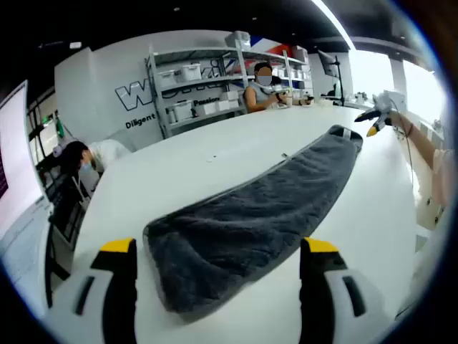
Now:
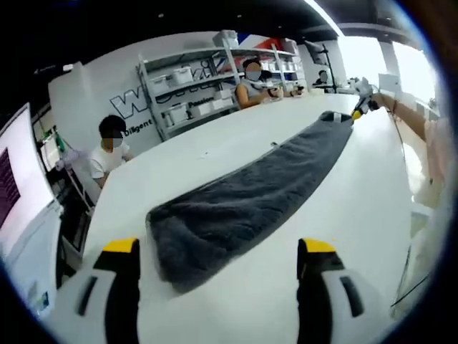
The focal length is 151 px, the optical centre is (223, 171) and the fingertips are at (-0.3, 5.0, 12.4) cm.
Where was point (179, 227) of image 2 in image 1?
[184, 246]
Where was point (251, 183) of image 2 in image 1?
[265, 199]
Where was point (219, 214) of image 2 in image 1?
[233, 235]
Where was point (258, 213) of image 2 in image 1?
[278, 237]
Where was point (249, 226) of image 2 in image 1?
[267, 253]
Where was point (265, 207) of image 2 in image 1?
[284, 230]
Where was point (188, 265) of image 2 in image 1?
[196, 294]
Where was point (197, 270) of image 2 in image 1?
[207, 300]
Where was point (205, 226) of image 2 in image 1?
[215, 248]
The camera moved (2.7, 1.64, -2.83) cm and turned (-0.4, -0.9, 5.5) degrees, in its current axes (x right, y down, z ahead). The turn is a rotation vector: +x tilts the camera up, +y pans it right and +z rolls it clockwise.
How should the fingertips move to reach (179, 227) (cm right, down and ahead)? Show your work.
In image 1: (184, 246)
Lens distortion: too large to triangulate
Depth ≈ 19.5 cm
Right of the camera ≈ -6.2 cm
Down from the camera ≈ 7.9 cm
From the fingertips = (right, down, depth) − fingertips = (-6.2, 7.9, 19.5) − (-0.3, 5.0, 12.4) = (-5.9, 2.9, 7.1) cm
Would closing now pinch that exact spot? no
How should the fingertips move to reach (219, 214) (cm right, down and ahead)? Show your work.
In image 1: (233, 235)
Lens distortion: too large to triangulate
Depth ≈ 19.9 cm
Right of the camera ≈ -0.6 cm
Down from the camera ≈ 5.9 cm
From the fingertips = (right, down, depth) − fingertips = (-0.6, 5.9, 19.9) − (-0.3, 5.0, 12.4) = (-0.3, 0.9, 7.5) cm
Would closing now pinch that exact spot? no
